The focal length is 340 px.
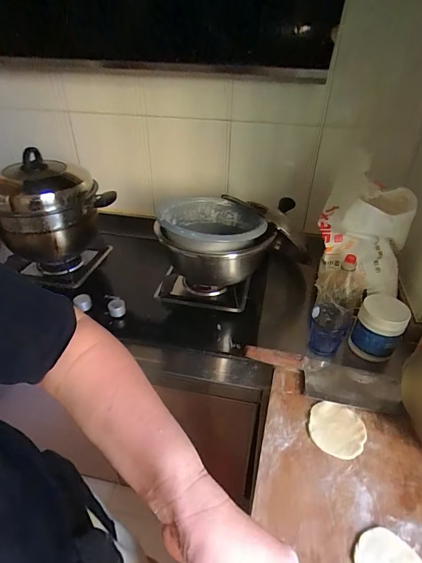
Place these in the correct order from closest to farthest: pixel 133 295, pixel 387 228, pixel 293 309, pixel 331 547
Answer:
pixel 331 547
pixel 387 228
pixel 293 309
pixel 133 295

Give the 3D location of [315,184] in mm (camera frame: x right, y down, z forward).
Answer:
(335, -310, 1095)

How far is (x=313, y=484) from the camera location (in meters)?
0.493

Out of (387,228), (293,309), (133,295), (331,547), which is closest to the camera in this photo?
(331,547)

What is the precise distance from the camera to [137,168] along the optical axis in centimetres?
105.0

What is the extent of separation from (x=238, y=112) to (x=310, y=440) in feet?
2.439

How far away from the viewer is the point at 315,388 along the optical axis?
0.618 meters

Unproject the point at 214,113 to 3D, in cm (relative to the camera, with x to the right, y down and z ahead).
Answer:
(0.8, -42.3, 86.4)

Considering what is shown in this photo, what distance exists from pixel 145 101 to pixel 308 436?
0.846m

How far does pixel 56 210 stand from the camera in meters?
0.794

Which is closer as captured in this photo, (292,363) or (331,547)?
(331,547)

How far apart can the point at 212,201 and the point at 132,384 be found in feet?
2.104

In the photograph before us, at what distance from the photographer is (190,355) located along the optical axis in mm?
715

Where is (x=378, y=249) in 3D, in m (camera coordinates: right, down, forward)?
(0.338, -0.065, 0.692)

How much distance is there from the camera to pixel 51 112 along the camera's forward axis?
1.001 meters

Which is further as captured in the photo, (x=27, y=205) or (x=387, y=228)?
(x=27, y=205)

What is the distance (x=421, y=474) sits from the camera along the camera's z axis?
0.502 meters

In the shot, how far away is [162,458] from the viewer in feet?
0.831

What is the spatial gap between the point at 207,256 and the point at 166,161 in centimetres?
42.7

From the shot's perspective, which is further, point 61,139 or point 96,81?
point 61,139

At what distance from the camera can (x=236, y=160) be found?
1012 mm

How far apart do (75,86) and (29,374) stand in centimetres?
90.1

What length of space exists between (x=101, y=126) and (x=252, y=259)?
0.620m
